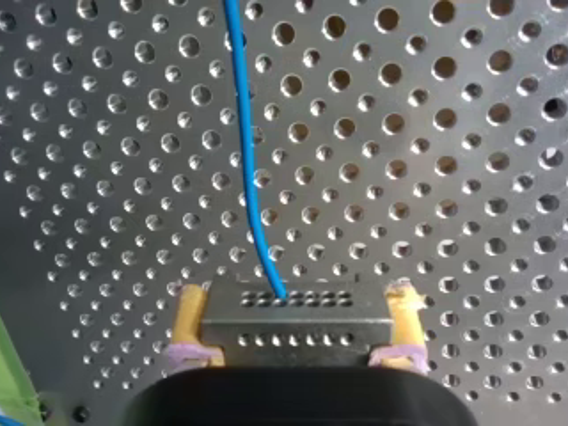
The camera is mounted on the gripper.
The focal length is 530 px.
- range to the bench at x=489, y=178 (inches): 8.7
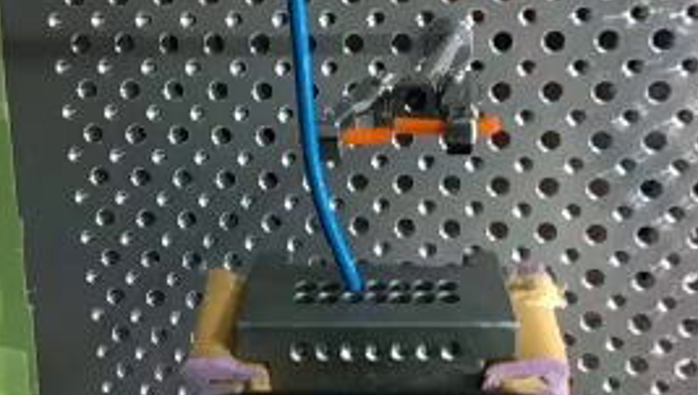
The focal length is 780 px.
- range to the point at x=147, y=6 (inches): 12.5
